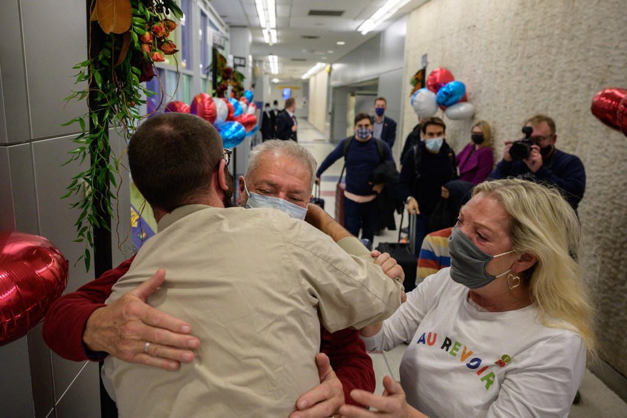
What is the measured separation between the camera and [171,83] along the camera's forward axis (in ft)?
16.1

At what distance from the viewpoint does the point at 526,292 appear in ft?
4.72

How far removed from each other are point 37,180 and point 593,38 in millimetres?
3801

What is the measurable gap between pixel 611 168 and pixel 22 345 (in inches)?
142

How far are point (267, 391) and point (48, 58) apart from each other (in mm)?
1469

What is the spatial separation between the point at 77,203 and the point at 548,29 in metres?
4.23

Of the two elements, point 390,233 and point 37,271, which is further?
point 390,233

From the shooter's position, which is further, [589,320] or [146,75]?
[146,75]

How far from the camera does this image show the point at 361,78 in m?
13.8

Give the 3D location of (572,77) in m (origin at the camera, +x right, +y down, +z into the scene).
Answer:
(2.15, -1.09, 3.62)

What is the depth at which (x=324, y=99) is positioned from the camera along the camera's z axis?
1024 inches

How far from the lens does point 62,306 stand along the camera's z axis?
1.13 m

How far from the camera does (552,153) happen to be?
10.6ft

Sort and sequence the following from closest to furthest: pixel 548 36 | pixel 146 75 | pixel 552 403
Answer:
pixel 552 403, pixel 146 75, pixel 548 36

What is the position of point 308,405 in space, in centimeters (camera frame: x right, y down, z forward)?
(-1, 40, 88)

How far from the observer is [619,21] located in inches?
120

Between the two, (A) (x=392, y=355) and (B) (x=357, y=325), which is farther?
(A) (x=392, y=355)

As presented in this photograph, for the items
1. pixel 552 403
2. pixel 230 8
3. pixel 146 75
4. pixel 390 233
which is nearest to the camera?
pixel 552 403

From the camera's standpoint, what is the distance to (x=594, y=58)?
331 cm

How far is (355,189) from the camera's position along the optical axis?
4.54 metres

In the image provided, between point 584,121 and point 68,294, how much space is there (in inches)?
147

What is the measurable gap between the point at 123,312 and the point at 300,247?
0.38 meters

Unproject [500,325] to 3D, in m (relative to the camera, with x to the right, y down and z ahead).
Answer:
(0.58, 0.36, 1.36)
